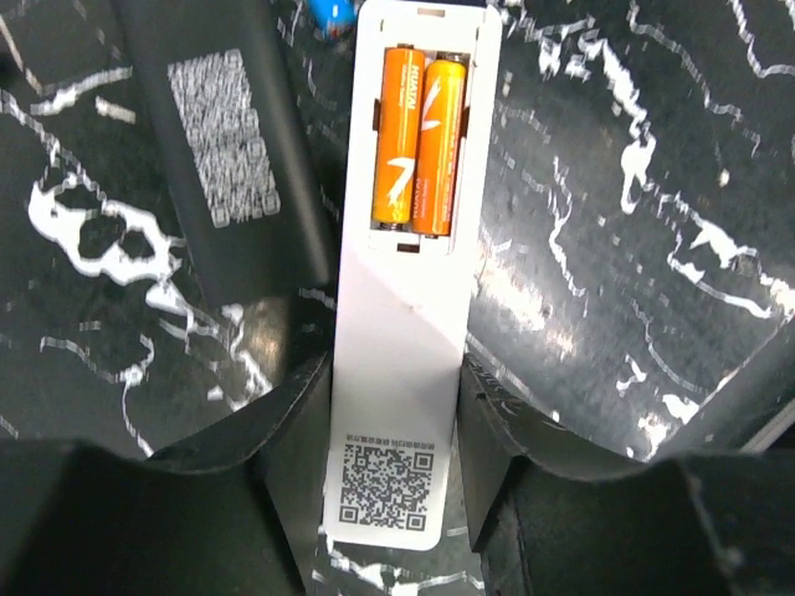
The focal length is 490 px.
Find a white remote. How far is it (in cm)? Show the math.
Pixel: (404, 311)
Opposite edges: (339, 269), (475, 280)
Apparent size = √((475 − 339)² + (280 − 269)²) = 136 px
Physical size ≈ 3.6 cm
Distance from the camera = focal length × physical size / apparent size = 490 × 3.6 / 136 = 13.0 cm
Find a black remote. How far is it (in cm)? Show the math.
Pixel: (230, 149)
Opposite edges: (163, 157), (300, 119)
Apparent size = √((300 − 163)² + (157 − 119)²) = 142 px
Physical size ≈ 3.7 cm
Distance from the camera = focal length × physical size / apparent size = 490 × 3.7 / 142 = 12.8 cm
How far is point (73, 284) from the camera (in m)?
0.142
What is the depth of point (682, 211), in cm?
15.3
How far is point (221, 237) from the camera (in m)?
0.129
